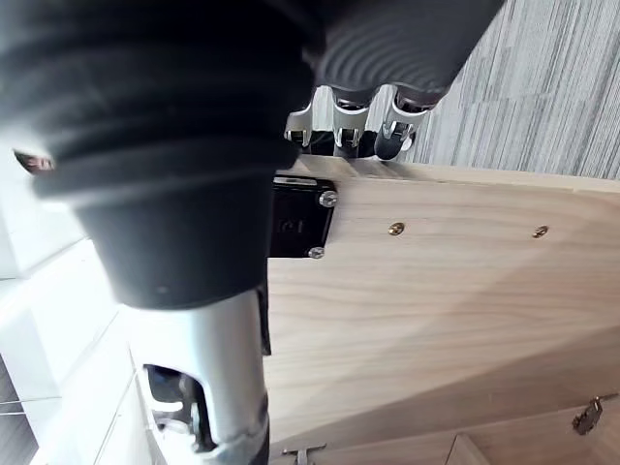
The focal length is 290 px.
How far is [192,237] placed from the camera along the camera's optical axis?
0.063 m

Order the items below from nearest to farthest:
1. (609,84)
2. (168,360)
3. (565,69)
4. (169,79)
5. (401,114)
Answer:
(169,79), (168,360), (401,114), (609,84), (565,69)

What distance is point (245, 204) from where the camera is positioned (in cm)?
6.6

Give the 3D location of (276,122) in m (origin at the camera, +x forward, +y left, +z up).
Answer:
(0.066, 0.006, 0.027)

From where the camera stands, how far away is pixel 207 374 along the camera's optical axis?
0.241ft

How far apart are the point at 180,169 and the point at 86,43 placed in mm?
25

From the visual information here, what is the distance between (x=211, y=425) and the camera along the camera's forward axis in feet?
0.253

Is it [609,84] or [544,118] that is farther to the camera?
[544,118]

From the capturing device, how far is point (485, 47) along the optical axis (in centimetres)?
105.6

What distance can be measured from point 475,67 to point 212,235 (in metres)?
1.415

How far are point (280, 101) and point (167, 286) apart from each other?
0.048 meters

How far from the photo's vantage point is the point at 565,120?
2.523 feet

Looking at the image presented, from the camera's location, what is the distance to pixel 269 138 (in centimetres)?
6.5

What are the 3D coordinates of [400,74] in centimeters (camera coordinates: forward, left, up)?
(9.2, -3.1, 5.4)

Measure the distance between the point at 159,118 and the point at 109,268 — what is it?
3.4 centimetres

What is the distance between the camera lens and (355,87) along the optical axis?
9.5 cm

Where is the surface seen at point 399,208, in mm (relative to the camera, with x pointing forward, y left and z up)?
(137, -46, 17)

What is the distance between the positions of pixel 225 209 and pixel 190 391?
0.157 feet

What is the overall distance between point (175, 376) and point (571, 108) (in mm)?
1081

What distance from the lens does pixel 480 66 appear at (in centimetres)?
108.3

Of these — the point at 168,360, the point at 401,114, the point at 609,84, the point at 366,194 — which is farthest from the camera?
the point at 609,84

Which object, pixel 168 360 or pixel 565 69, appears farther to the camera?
pixel 565 69

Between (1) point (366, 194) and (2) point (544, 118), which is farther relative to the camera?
(2) point (544, 118)
